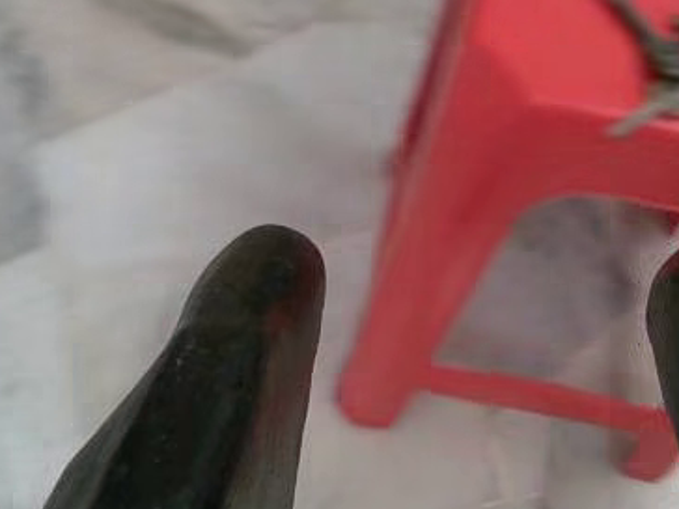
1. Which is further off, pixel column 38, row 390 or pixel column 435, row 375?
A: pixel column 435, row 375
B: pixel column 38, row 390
B: pixel column 38, row 390
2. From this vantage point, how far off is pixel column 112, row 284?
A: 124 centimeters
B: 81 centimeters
B: 81 centimeters
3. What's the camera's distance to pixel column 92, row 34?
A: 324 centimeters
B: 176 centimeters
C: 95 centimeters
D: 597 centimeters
C: 95 centimeters
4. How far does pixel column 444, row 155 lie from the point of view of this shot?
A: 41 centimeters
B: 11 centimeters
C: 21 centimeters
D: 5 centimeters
A: 41 centimeters
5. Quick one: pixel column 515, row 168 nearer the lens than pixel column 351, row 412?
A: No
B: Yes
B: Yes
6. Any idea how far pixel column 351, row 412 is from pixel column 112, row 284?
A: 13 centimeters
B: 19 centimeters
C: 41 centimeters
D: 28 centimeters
D: 28 centimeters
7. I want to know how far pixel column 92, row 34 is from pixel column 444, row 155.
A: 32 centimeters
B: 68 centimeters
B: 68 centimeters
